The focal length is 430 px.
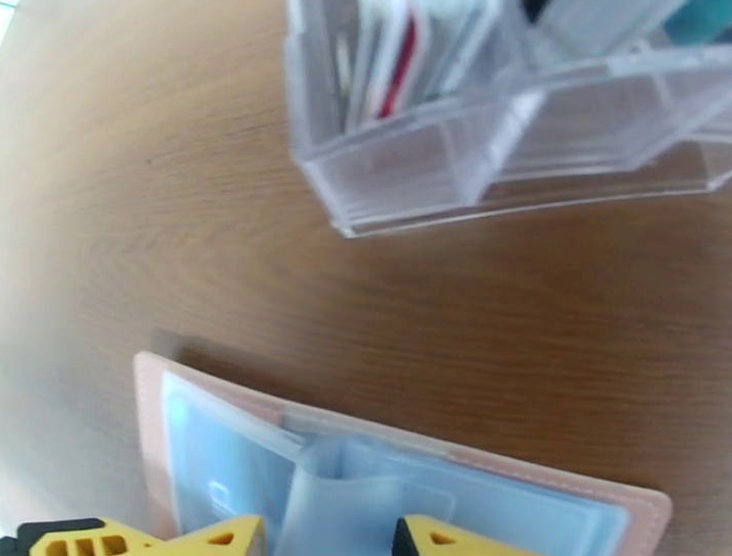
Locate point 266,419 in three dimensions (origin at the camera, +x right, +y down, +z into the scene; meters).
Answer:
(-0.028, 0.040, 0.116)

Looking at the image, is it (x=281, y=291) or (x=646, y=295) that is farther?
(x=281, y=291)

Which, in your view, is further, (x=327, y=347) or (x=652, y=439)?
(x=327, y=347)

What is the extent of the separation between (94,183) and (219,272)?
9.3 cm

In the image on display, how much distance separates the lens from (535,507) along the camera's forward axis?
0.274 ft

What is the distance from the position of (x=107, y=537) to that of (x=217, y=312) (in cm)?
8.9

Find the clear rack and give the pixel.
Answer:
(516, 162)

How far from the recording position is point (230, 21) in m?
0.13

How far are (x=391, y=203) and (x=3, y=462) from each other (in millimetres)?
391

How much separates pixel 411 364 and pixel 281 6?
4.66 inches

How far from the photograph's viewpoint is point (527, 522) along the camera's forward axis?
0.08 metres

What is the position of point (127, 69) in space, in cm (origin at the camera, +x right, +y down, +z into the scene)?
(-10.5, -9.6, 15.3)

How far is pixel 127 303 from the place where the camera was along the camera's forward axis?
14.5 centimetres

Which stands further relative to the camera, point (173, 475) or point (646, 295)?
point (173, 475)

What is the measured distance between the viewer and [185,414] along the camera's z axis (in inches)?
4.98

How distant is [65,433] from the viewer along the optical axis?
0.569 ft

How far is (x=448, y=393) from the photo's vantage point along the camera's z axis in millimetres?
96

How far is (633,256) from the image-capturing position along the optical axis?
0.261ft
